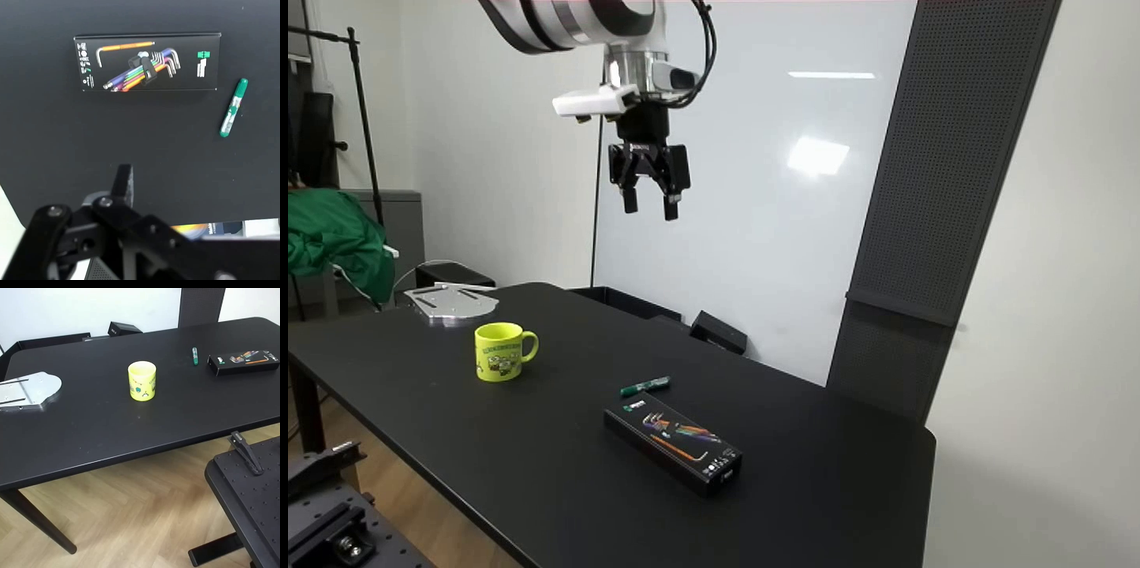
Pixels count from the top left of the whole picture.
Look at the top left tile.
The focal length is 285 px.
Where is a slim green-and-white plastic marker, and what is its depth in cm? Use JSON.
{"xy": [233, 109], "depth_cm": 54.0}
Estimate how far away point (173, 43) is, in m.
0.471
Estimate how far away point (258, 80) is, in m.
0.526
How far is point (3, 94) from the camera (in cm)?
56.9
